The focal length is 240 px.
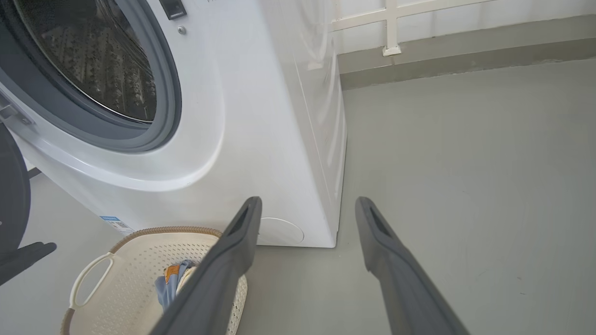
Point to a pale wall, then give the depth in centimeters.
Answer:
[474,11], 89.4 centimeters

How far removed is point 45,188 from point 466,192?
1.659m

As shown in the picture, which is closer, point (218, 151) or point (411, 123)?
point (218, 151)

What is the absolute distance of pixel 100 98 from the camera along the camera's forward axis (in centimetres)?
45.0

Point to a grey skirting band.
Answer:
[474,46]

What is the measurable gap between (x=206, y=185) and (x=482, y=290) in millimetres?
471

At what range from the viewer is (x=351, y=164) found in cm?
65.4

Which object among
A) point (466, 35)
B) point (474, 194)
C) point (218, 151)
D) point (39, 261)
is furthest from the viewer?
point (466, 35)

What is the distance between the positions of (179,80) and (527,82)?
3.283ft

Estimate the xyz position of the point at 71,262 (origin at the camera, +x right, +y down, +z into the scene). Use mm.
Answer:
(-658, 276, 671)

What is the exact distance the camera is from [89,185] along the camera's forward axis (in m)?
0.469

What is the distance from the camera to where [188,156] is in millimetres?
377

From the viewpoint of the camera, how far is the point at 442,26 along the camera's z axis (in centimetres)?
95.5

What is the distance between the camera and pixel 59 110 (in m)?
0.379

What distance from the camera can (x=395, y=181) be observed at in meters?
0.572

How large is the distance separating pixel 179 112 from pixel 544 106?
90.2 cm

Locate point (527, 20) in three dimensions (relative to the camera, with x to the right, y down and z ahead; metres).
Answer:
(0.906, -0.580, 0.870)

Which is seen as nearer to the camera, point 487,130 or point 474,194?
point 474,194

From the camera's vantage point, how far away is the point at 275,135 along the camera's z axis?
287mm
